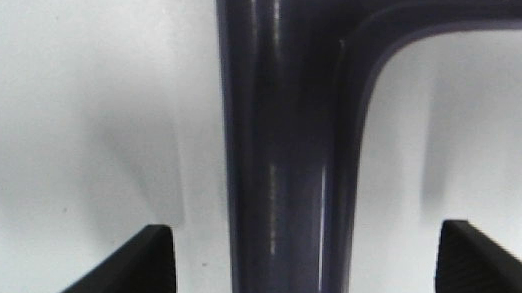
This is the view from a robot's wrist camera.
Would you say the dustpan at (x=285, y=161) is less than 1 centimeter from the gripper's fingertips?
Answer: No
